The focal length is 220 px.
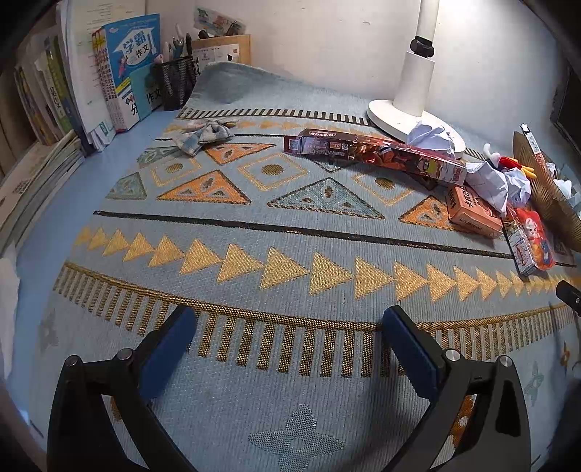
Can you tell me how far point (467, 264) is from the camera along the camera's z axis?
0.132 metres

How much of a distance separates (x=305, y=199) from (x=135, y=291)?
0.452 ft

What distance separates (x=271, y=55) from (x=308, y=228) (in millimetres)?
347

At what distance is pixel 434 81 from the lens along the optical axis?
0.848ft

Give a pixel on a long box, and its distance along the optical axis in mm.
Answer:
(374, 154), 174 mm

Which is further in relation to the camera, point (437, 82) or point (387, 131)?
point (437, 82)

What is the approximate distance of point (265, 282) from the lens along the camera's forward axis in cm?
12.6

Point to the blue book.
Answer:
[133, 69]

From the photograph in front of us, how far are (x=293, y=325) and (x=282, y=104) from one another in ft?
0.998

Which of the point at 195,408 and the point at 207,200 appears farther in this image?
the point at 207,200

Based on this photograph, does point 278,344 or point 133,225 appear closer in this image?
point 278,344

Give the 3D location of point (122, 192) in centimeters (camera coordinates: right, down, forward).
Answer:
(-16.8, -5.0, 17.6)

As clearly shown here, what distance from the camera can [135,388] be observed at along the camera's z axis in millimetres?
47

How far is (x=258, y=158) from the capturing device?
0.199 metres

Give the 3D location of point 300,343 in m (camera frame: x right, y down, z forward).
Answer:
(0.006, 0.052, 0.106)

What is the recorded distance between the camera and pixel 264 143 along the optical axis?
8.47 inches

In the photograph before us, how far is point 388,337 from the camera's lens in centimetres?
10.0

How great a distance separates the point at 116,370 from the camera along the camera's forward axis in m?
0.051

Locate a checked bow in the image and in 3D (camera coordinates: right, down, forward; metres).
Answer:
[203, 134], at (-0.088, -0.113, 0.203)

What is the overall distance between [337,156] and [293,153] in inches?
1.64
